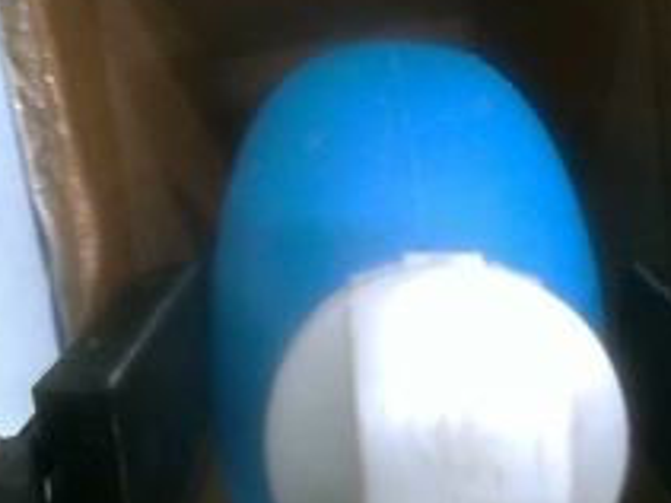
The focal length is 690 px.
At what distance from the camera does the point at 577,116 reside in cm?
15.3

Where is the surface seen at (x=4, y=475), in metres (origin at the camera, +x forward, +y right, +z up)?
(0.061, -0.030, -0.020)

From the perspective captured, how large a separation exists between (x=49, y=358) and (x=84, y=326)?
0.198 m

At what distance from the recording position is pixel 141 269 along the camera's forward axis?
101mm

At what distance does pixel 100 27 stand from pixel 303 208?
2.25 inches

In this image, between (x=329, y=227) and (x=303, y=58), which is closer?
(x=329, y=227)

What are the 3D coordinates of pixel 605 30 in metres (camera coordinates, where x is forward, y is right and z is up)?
(0.135, 0.052, 0.043)

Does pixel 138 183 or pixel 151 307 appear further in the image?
pixel 138 183

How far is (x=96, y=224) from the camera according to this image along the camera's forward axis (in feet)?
0.317

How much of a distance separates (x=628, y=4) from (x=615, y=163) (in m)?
0.030

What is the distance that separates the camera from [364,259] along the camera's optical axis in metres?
0.078

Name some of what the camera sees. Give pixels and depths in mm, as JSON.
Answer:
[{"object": "cardboard box", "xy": [135, 144], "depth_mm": 124}]

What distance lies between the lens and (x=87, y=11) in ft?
0.363

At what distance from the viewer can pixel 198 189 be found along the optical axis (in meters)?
0.172

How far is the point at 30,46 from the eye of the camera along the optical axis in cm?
9.1

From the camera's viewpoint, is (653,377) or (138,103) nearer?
(653,377)

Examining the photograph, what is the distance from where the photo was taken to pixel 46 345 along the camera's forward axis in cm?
26.0
